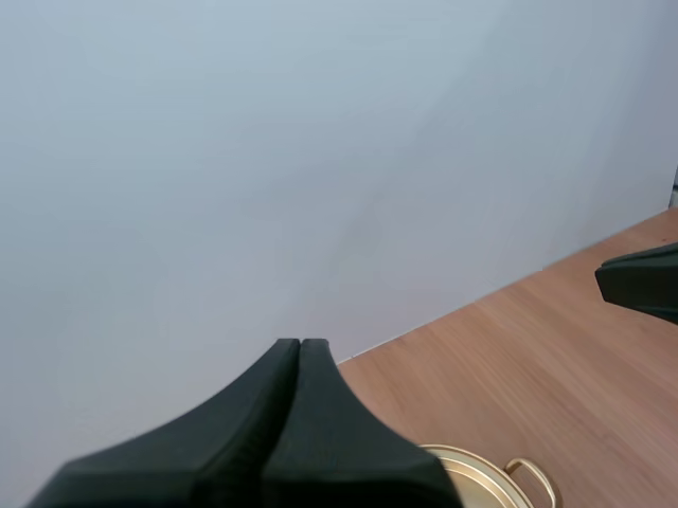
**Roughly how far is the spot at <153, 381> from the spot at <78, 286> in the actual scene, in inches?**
6.0 in

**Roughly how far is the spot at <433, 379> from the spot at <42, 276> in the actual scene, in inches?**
17.8 in

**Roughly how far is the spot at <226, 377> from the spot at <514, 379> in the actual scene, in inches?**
14.4 in

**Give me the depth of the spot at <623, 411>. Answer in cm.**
44.7 cm

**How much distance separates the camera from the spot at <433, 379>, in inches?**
21.2 in

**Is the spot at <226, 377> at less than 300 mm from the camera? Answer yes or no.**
no

